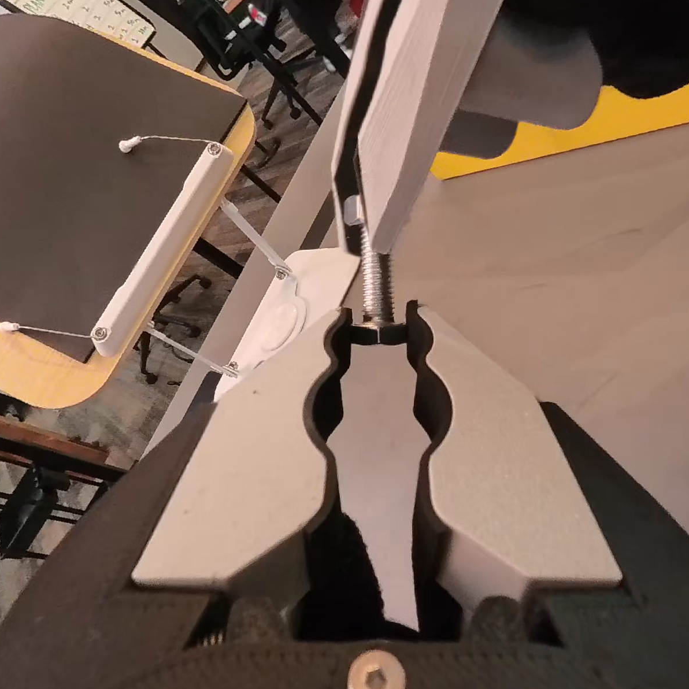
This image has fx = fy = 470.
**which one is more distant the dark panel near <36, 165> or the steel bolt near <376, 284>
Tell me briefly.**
Farther: the dark panel

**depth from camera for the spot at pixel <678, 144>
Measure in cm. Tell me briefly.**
Looks like 31 centimeters.

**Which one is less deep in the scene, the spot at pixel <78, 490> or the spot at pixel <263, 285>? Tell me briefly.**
I'd say the spot at pixel <263, 285>.

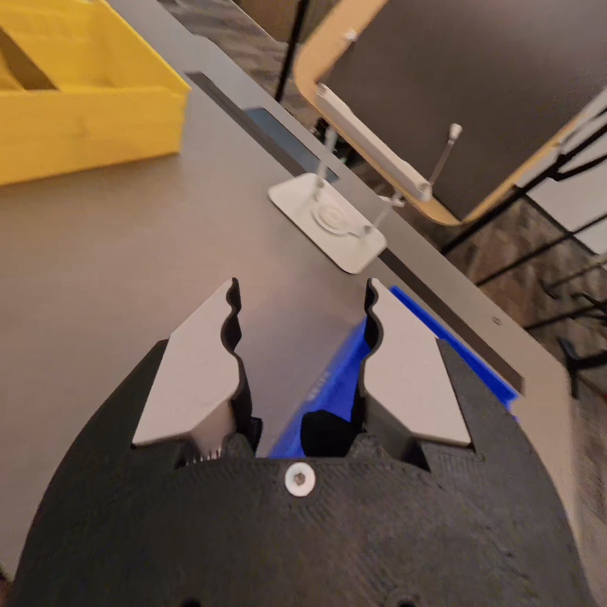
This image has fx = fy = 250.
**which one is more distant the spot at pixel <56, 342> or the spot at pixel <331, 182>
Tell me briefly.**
Farther: the spot at pixel <331, 182>

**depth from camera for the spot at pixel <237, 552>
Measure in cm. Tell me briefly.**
Looks like 4 centimeters.

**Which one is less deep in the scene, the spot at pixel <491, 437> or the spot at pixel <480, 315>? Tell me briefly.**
I'd say the spot at pixel <491, 437>.

